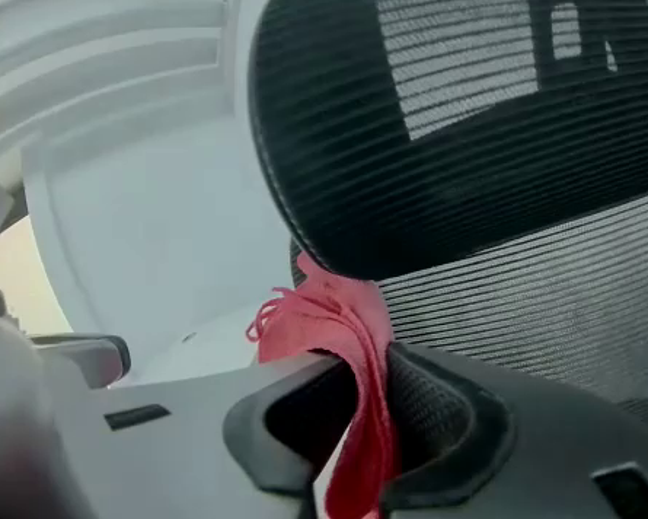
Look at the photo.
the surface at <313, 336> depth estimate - 12.2 cm
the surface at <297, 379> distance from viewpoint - 7.6 cm
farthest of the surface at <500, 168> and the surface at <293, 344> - The surface at <293, 344>
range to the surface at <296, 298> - 13.3 cm
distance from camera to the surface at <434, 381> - 6.5 cm
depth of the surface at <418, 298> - 14.4 cm
